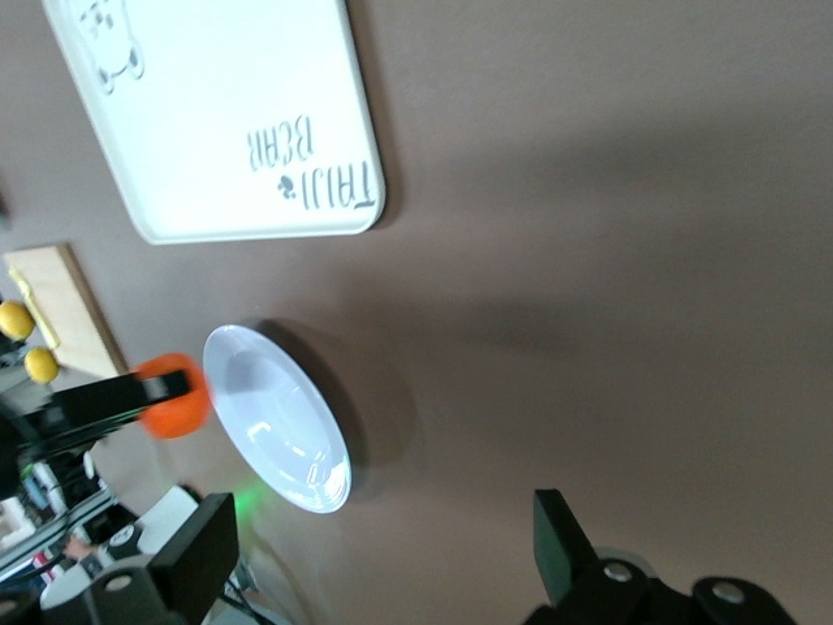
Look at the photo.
Would tapping the plate at pixel (x=280, y=422) from the right move it closer to the middle of the image?

no

If you counted objects on each side of the photo's vertical midline, which side's count, right or left, would include the plate at pixel (x=280, y=422)?

left

Should an alarm that triggers when the orange at pixel (x=176, y=405) is left of the gripper in the camera view stay silent?

no

